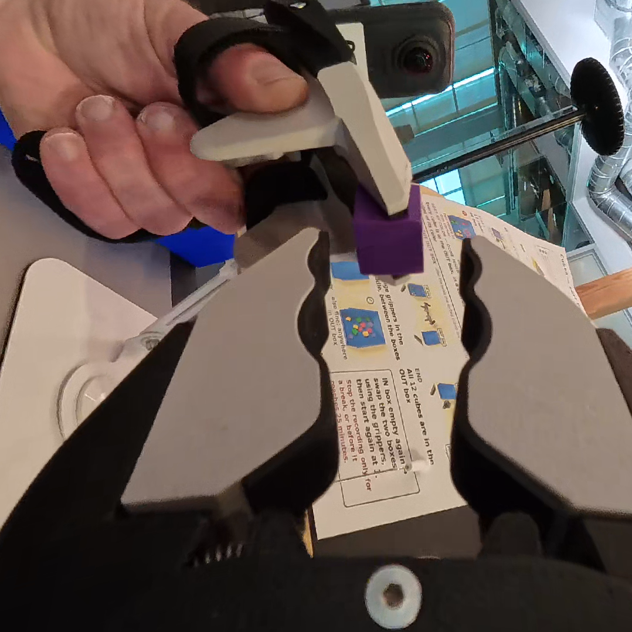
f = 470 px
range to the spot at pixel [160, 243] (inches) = 21.6
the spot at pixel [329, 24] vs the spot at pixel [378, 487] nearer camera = spot at pixel [329, 24]
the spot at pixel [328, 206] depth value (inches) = 7.4
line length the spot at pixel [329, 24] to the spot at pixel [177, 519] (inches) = 6.1
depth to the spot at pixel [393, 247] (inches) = 5.4
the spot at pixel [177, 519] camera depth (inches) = 2.7
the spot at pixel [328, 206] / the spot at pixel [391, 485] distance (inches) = 7.5
